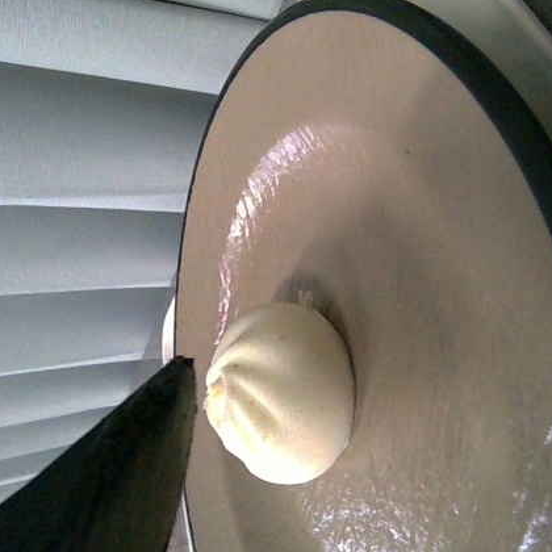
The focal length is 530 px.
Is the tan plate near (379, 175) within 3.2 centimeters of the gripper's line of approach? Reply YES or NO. YES.
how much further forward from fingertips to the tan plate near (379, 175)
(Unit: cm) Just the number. 5.3
